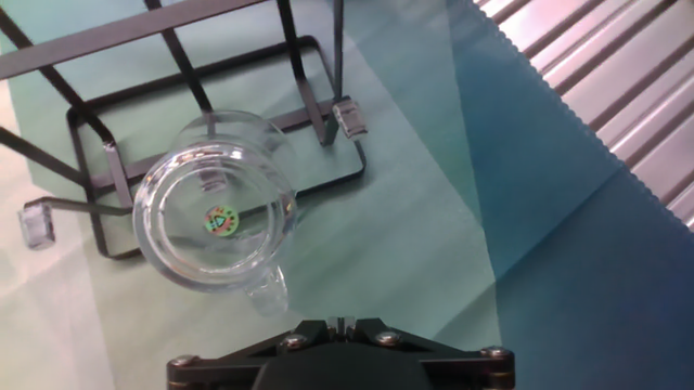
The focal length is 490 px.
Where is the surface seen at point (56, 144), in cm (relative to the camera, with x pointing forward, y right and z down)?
(37.3, -22.2, -3.5)

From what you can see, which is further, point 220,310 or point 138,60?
point 138,60

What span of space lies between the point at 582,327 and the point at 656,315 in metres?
0.057

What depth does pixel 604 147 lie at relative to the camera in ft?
1.285

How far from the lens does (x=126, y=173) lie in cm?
36.6

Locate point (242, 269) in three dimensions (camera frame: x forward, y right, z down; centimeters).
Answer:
(22.9, -5.0, 3.7)

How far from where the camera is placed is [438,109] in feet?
1.290

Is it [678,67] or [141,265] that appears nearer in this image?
[141,265]

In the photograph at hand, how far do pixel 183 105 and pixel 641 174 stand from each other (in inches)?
14.31

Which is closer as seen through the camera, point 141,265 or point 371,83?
point 141,265

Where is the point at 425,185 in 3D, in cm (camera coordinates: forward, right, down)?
(37.8, 5.8, -0.4)

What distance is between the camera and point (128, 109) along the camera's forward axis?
1.251ft

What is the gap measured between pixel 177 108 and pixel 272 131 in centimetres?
8.5

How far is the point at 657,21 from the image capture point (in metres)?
0.423

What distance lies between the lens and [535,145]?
0.389m

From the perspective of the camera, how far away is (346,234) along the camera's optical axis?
366 mm

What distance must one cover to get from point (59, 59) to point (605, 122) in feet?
1.246

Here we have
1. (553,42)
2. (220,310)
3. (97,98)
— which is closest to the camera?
(220,310)

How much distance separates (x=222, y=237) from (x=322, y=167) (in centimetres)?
15.8

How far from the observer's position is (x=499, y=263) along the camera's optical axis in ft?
1.198

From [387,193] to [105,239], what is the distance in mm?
209

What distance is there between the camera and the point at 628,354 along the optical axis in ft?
1.159

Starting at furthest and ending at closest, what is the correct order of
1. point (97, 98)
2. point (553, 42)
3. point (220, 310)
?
point (553, 42)
point (97, 98)
point (220, 310)
